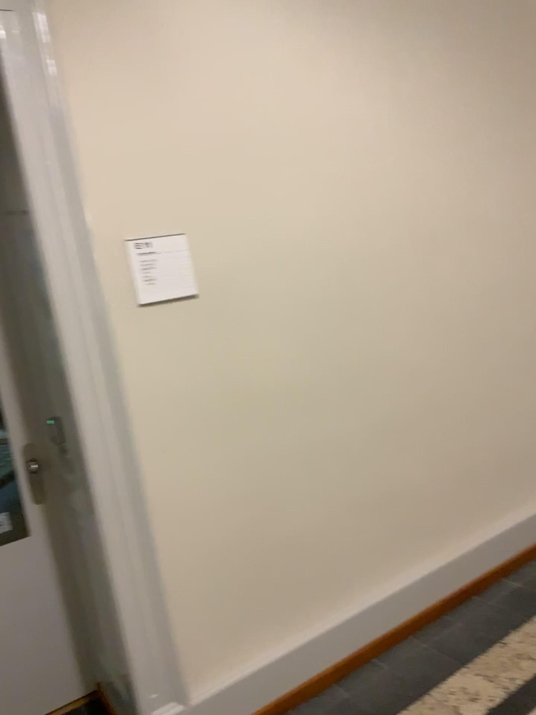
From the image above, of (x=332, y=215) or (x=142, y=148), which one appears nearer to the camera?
(x=142, y=148)

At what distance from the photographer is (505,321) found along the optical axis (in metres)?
2.84

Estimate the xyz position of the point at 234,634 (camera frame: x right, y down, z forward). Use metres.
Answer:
(-0.11, 1.00, 2.08)

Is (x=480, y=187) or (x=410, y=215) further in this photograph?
(x=480, y=187)

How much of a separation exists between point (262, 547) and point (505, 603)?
3.83 feet

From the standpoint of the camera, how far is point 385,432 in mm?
2436

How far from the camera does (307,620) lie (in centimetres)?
224

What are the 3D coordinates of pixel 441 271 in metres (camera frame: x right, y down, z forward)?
(0.77, -0.35, 2.61)

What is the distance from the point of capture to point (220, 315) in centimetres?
206

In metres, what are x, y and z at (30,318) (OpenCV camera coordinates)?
(-0.91, -0.12, 2.28)

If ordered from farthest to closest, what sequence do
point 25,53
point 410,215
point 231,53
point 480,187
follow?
point 480,187
point 410,215
point 231,53
point 25,53

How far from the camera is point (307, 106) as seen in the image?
226 centimetres

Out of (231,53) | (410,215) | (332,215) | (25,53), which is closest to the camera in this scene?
(25,53)

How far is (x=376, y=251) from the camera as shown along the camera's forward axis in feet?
7.96

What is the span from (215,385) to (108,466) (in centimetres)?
44

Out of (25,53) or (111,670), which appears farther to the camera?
(111,670)

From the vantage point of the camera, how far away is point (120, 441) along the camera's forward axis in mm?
1829

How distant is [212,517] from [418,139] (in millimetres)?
1779

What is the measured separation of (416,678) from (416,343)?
128cm

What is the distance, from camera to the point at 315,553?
7.41ft

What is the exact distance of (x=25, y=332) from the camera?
231 centimetres

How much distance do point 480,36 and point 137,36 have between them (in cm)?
171

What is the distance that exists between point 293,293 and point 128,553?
107cm
